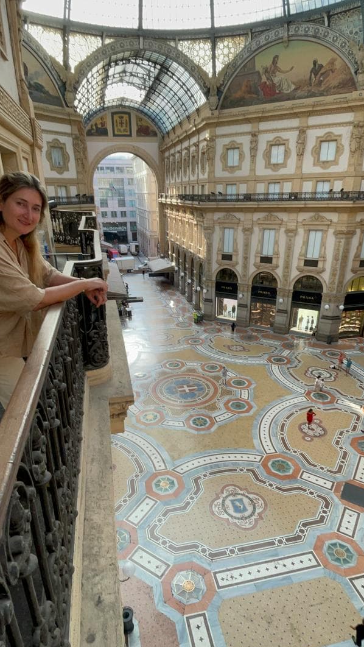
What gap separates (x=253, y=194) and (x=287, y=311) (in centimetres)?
688

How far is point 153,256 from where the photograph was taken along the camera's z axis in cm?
4439

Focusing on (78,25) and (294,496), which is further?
(78,25)

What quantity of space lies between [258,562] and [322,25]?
74.5 ft

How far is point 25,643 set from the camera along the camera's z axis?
1283 millimetres

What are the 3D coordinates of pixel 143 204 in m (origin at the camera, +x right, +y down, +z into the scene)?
(-5.39, -16.42, 53.63)

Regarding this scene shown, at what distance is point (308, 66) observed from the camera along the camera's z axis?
768 inches

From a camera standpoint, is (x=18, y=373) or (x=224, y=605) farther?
(x=224, y=605)

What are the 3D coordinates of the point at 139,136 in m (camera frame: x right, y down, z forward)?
(-4.08, -17.92, 37.57)

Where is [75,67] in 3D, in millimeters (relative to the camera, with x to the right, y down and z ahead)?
(-6095, -14517, 22502)

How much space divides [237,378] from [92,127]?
29.5 metres

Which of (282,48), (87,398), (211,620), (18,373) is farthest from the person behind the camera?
(282,48)

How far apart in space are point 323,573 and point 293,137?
19860 mm

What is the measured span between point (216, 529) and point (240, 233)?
17512 millimetres

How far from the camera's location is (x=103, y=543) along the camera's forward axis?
2660 mm

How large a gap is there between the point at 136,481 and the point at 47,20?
925 inches

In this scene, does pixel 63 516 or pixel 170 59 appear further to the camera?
pixel 170 59

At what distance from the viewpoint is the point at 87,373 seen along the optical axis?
4.46m

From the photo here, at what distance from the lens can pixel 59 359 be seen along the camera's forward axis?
2.30 metres

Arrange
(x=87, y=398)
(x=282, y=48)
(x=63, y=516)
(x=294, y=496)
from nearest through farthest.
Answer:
(x=63, y=516)
(x=87, y=398)
(x=294, y=496)
(x=282, y=48)

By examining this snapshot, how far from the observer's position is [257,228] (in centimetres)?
2235

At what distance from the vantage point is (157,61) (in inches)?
1031

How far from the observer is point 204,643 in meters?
6.64
